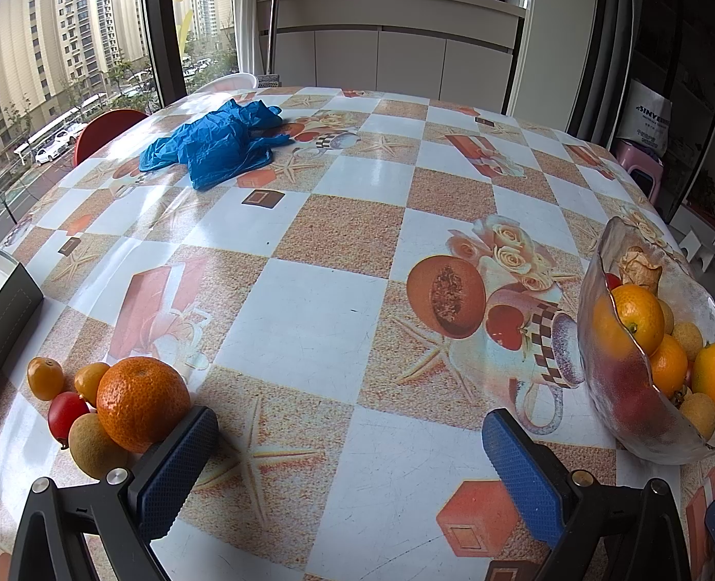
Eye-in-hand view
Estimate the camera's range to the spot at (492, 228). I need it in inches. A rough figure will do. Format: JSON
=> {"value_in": 8}
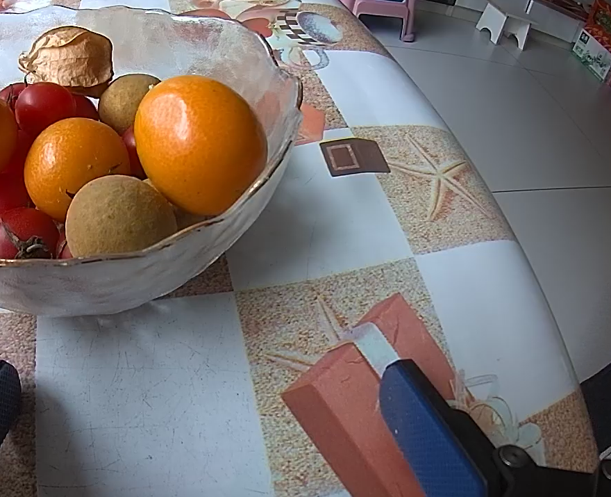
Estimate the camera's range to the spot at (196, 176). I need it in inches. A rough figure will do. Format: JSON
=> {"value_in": 4}
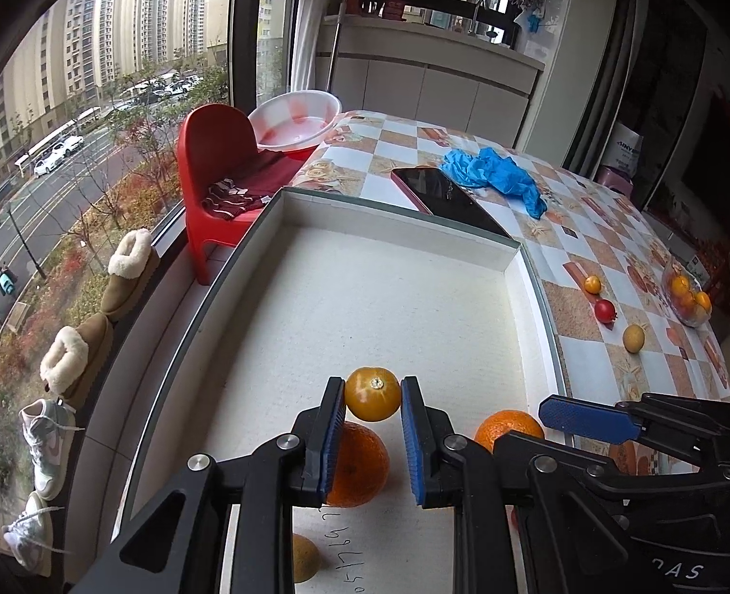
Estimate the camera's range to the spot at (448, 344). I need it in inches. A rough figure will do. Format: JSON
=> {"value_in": 7}
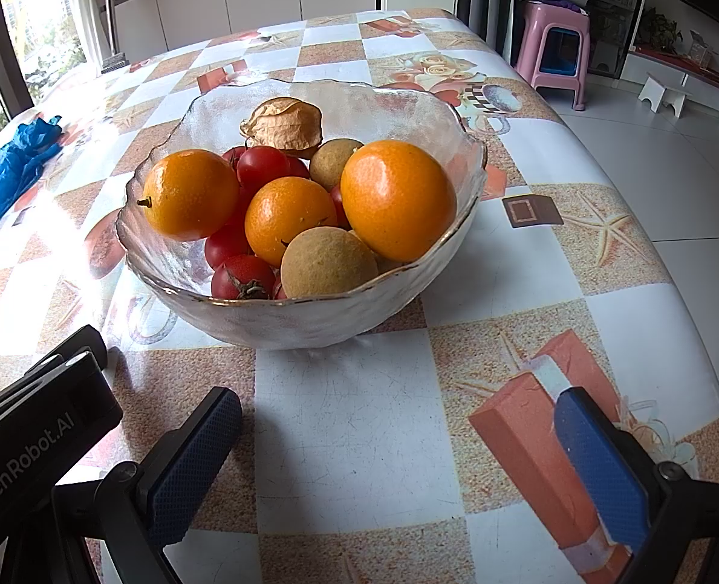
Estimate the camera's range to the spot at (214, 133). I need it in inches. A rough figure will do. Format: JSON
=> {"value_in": 6}
